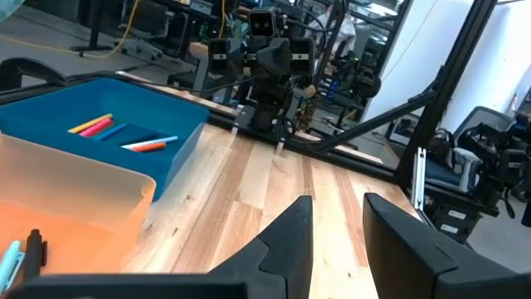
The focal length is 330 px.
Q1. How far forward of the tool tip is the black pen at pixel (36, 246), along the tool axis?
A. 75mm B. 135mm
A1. B. 135mm

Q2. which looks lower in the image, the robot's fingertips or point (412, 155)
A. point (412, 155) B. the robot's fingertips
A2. B. the robot's fingertips

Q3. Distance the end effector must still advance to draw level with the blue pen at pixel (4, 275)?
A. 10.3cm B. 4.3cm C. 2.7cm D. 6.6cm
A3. A. 10.3cm

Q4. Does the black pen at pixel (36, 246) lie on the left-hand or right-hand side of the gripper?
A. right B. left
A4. B. left

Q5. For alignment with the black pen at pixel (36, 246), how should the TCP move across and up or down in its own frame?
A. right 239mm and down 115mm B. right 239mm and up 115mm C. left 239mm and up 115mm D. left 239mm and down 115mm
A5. D. left 239mm and down 115mm

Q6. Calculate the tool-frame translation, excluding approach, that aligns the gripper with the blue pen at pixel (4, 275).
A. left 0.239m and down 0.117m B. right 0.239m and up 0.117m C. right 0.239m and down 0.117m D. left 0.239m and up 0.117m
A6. A. left 0.239m and down 0.117m

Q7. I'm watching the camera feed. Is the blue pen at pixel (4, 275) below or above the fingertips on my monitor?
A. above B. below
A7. B. below

